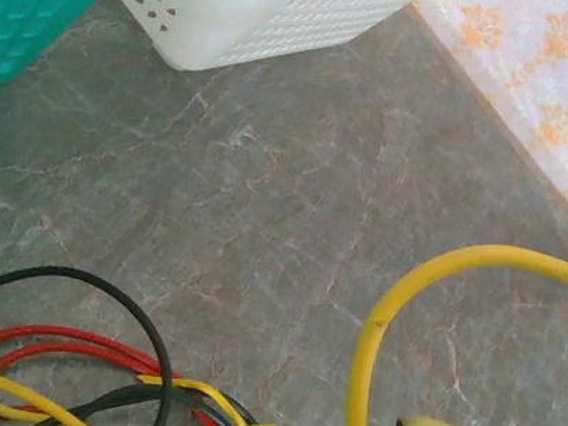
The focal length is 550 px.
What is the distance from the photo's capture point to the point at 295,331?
263mm

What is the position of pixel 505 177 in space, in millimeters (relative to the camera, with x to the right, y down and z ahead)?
(213, -34, 514)

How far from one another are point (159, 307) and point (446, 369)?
17.6cm

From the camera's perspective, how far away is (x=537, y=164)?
2.038 feet

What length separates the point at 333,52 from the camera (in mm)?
440

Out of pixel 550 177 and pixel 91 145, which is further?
pixel 550 177

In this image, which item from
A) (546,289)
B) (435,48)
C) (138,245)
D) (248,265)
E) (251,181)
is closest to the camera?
(138,245)

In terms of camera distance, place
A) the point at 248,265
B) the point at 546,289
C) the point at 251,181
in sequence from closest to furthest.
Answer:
the point at 248,265
the point at 251,181
the point at 546,289

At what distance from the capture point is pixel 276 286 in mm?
272

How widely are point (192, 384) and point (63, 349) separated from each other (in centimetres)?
4.7

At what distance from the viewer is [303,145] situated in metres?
0.350

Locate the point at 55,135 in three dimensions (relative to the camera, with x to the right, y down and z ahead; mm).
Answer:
(-97, -33, 247)

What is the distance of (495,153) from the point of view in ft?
1.745

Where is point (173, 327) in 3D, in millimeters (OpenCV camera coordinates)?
(-45, 47, 228)

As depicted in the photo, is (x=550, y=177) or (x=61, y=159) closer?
(x=61, y=159)

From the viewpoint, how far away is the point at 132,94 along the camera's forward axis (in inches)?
11.29

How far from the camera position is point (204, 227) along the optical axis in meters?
0.266

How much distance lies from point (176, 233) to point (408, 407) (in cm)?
14.8

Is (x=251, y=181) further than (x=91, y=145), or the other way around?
(x=251, y=181)

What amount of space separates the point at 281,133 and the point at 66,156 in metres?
0.135

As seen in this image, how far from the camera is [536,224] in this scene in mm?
500

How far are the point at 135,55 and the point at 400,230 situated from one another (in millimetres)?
191

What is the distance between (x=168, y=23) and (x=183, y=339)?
0.528 feet
